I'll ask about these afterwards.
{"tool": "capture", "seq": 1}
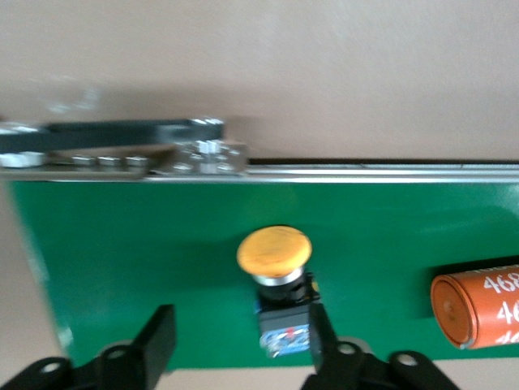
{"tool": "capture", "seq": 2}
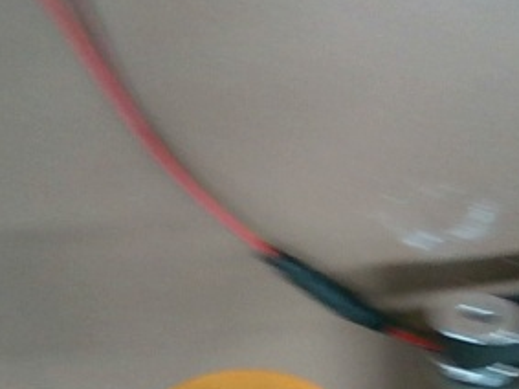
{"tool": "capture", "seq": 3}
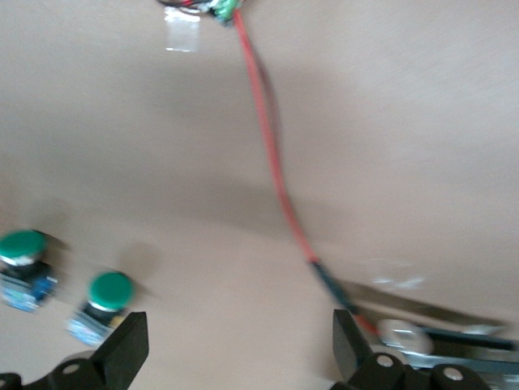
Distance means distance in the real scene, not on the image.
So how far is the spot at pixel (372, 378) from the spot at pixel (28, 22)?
about 320 mm
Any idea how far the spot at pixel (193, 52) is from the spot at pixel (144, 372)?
about 346 mm
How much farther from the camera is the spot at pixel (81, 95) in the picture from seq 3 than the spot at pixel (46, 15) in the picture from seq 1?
55 mm
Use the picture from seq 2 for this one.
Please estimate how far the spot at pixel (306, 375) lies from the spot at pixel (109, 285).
about 92 mm
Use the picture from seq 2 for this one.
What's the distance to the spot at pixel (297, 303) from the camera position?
about 285 mm
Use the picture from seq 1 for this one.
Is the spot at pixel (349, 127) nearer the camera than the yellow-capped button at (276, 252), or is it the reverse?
the yellow-capped button at (276, 252)
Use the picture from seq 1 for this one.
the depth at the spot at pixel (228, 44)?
about 211 mm
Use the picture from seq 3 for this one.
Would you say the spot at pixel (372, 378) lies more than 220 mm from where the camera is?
no
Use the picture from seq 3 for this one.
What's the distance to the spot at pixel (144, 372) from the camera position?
about 361 mm
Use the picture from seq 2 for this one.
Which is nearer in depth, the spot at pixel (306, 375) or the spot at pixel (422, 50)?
the spot at pixel (422, 50)
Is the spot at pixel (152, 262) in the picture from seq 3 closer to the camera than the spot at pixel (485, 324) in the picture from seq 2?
no
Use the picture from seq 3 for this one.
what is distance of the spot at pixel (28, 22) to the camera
about 240 mm
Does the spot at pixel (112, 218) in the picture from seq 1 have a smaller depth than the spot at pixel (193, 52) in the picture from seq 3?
yes
